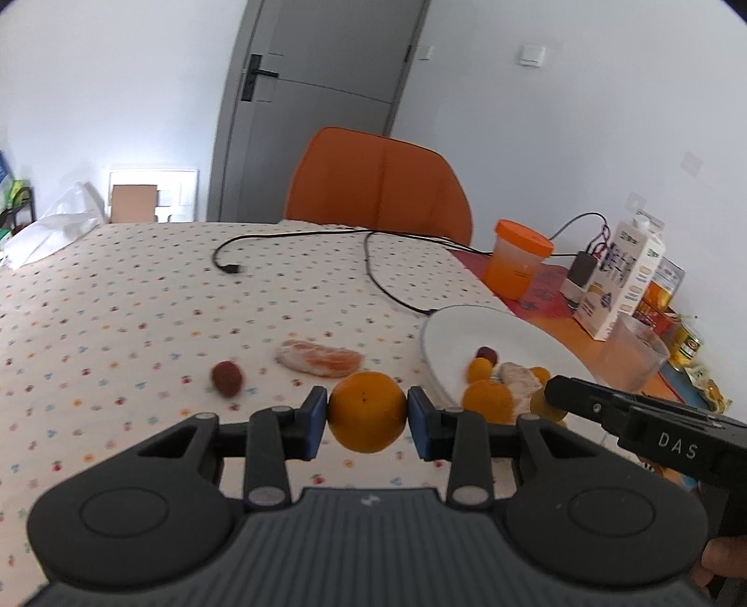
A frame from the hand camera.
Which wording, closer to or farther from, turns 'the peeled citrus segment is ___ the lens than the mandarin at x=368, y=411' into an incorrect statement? closer to
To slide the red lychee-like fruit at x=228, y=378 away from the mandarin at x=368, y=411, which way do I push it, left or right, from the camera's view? left
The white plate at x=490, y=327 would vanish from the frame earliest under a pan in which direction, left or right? left
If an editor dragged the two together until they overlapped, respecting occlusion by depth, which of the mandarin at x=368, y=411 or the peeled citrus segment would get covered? the peeled citrus segment
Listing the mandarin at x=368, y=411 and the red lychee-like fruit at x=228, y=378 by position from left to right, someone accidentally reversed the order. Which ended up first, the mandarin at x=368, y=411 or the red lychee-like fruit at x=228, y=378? the mandarin
